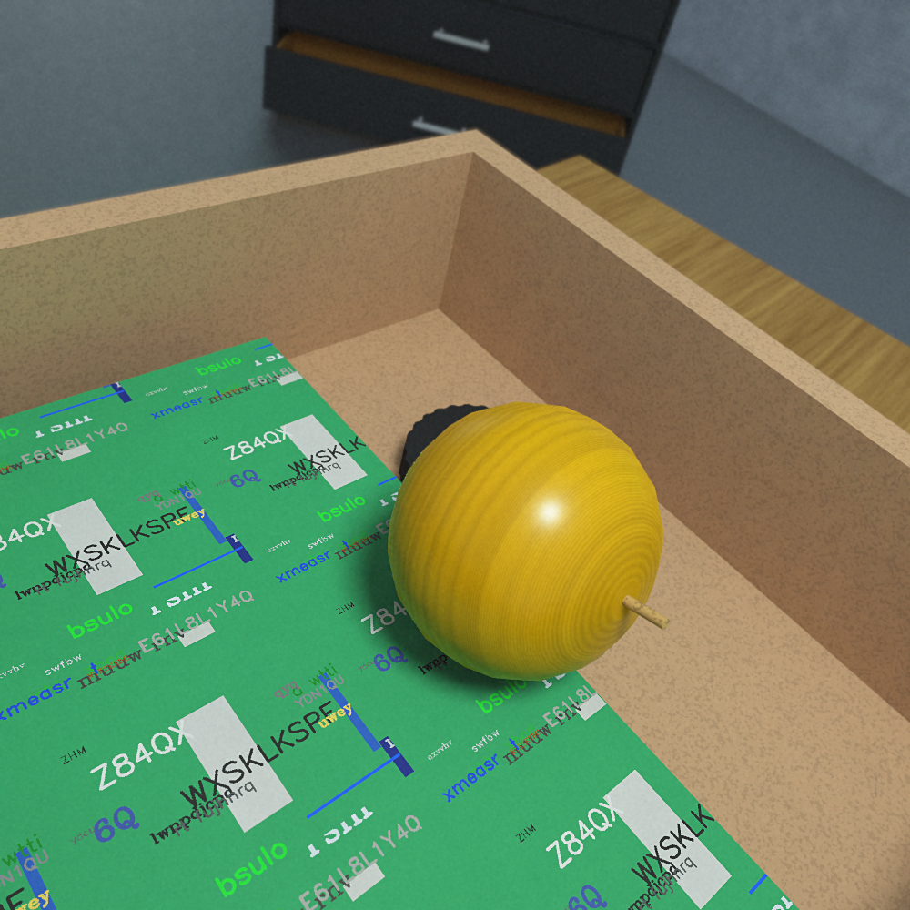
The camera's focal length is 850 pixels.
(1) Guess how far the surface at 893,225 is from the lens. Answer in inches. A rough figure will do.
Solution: I'd say 80 inches.
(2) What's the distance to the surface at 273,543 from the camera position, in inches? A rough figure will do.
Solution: About 9 inches.
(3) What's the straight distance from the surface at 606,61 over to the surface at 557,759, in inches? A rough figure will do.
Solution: Estimated: 70 inches.
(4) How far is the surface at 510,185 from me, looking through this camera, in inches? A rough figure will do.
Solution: Maybe 12 inches.
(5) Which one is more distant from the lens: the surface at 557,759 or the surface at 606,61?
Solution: The surface at 606,61 is deeper.
